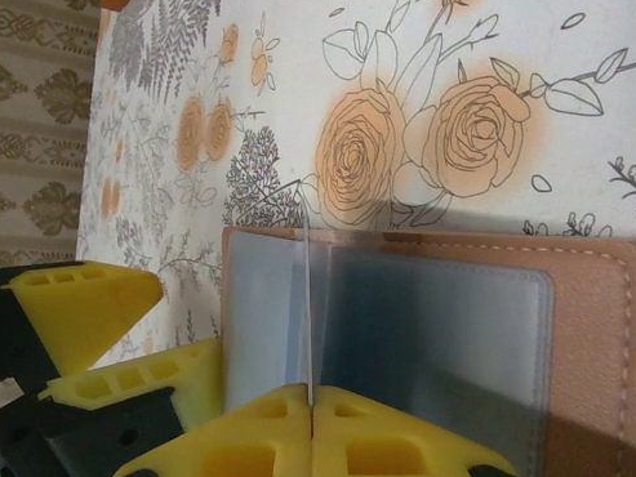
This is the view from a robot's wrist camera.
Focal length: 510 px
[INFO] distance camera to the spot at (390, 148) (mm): 131
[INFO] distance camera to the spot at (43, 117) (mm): 598
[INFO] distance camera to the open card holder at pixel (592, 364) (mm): 78
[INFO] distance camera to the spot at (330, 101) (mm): 155
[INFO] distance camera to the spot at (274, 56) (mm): 188
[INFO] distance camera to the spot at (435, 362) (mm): 106
